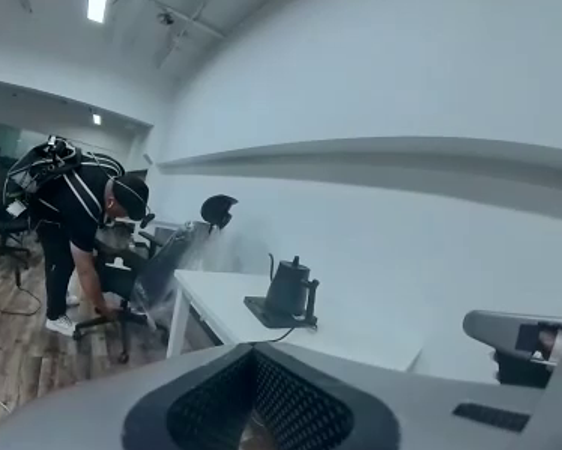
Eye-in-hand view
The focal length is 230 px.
Query: Between the spot at pixel (419, 246) and the spot at pixel (295, 131), which is nearer the lens? Use a full sentence.
Result: Of the spot at pixel (419, 246) and the spot at pixel (295, 131), the one nearer the lens is the spot at pixel (419, 246).
Query: The spot at pixel (89, 68) — depth? [metres] Use a full sentence.
Result: The spot at pixel (89, 68) lies at roughly 2.259 m from the camera.
Query: Which one is deeper in the image, the spot at pixel (326, 30) or the spot at pixel (123, 307)? Use a full sentence.
Result: For the spot at pixel (123, 307) versus the spot at pixel (326, 30), the deeper object is the spot at pixel (123, 307).
Query: Find the distance between the spot at pixel (462, 244) and the camera. [metres] Use a full sentence.
Result: Looking through the camera, the spot at pixel (462, 244) is about 0.712 m away.
Query: How far away does the spot at pixel (259, 255) sit from the point where this was shot? [metres] Use a full sentence.
Result: The distance between the lens and the spot at pixel (259, 255) is 1.443 m.
Query: Distance of the spot at pixel (462, 244) relative to the spot at pixel (89, 68)? [metres] Use a full sentence.
Result: Between the spot at pixel (89, 68) and the spot at pixel (462, 244), the distance is 4.437 m.
Query: What's the distance between the spot at pixel (326, 30) and the spot at pixel (259, 255)? [metres] Use a full sentence.
Result: The real-world distance between the spot at pixel (326, 30) and the spot at pixel (259, 255) is approximately 1.428 m.
